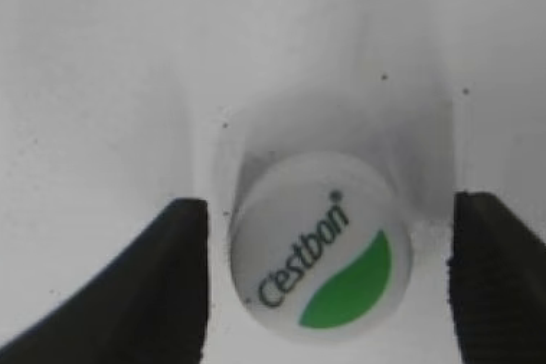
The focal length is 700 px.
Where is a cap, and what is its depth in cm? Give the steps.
Position in the image: (320, 262)
Endpoints: (321, 151), (321, 338)
Span in the image = 338 - 151 = 187 px
True span ≈ 3.0 cm
Depth = focal length * true span / span in the image = 700 * 3.0 / 187 = 11.2 cm
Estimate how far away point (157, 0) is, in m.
0.115
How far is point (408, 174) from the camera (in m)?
0.121
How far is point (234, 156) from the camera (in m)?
0.121
